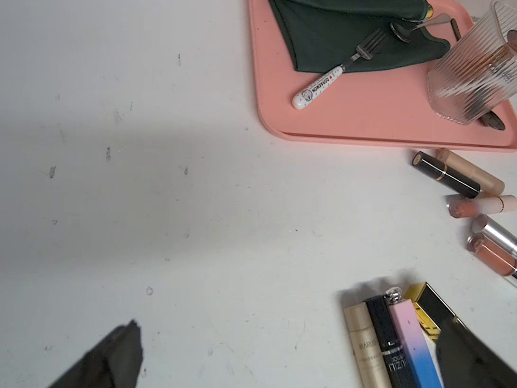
Prompt: The gripper must shift which way to line up with the pink tray @ (373,108), left or right?
Response: Pretty sure it's right.

Prompt: In the direction the fingers point, how far is the pink tray @ (373,108) ahead of the jaws? Roughly is fine.
Response: I'd say 305 millimeters.

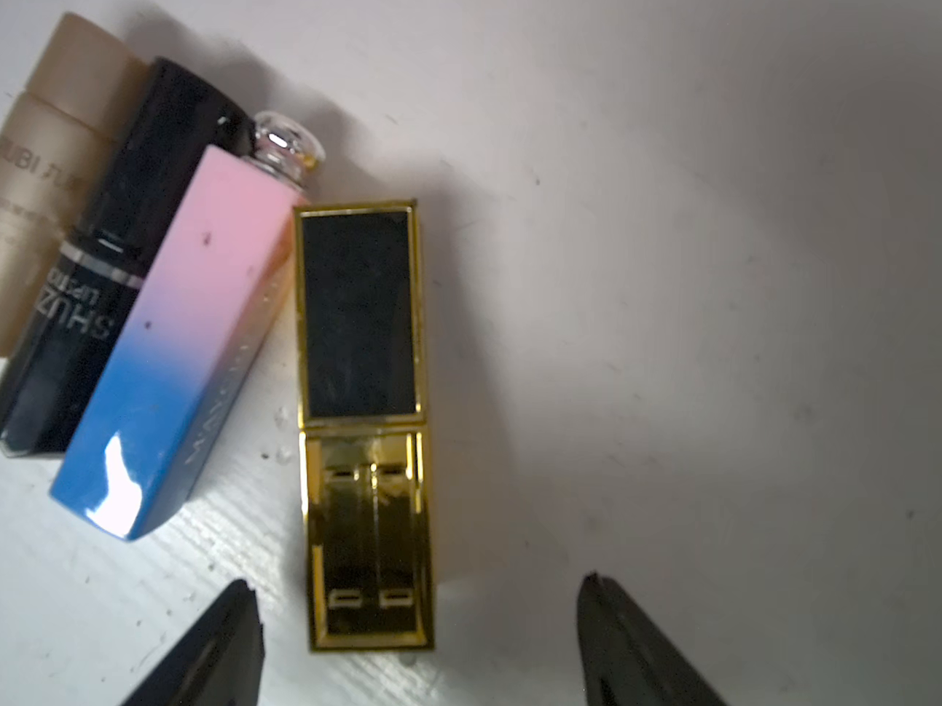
Prompt: The gripper must shift which way to line up with the lipstick @ (364,433), left or right?
Response: Pretty sure it's left.

Prompt: In the direction the fingers point, how far is the lipstick @ (364,433) ahead of the jaws? Roughly is fine.
Response: I'd say 7 millimeters.

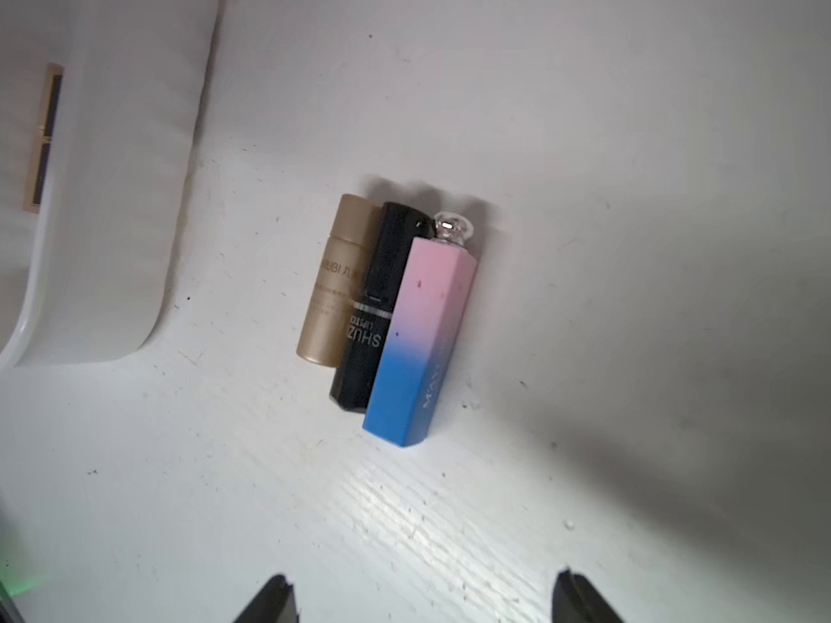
Prompt: The gripper must shift which way to line up with the white storage box @ (121,43), left or right?
Response: Pretty sure it's left.

Prompt: In the direction the fingers point, how far is the black lipstick @ (405,223) ahead of the jaws? Roughly is fine.
Response: I'd say 101 millimeters.

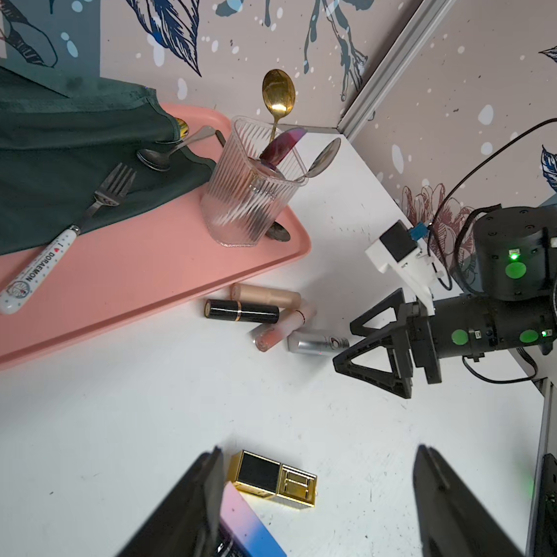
Prompt: The gripper must shift which way to line up with the pink tray @ (147,263), left or right?
Response: Pretty sure it's left.

Prompt: In the direction the fingers point, how far is the pink tray @ (147,263) ahead of the jaws? Roughly is fine.
Response: I'd say 236 millimeters.

